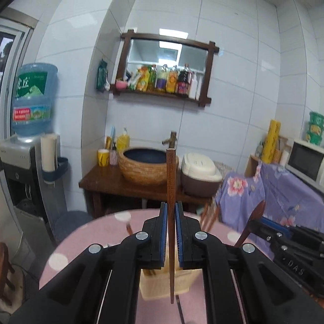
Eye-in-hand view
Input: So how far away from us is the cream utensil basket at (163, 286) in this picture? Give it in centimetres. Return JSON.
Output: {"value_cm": 25.6}
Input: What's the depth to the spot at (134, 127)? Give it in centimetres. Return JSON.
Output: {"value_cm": 117.9}
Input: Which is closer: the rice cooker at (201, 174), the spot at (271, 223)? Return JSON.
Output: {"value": "spot at (271, 223)"}
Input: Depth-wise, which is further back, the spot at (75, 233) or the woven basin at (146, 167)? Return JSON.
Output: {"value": "woven basin at (146, 167)"}
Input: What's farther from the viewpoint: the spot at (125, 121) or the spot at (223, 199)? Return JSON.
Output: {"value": "spot at (125, 121)"}
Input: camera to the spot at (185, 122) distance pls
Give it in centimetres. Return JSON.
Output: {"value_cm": 117.4}
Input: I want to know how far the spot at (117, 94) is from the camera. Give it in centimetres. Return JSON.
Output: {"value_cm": 108.2}
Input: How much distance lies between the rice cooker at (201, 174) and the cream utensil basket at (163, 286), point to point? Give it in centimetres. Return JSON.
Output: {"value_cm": 59.2}
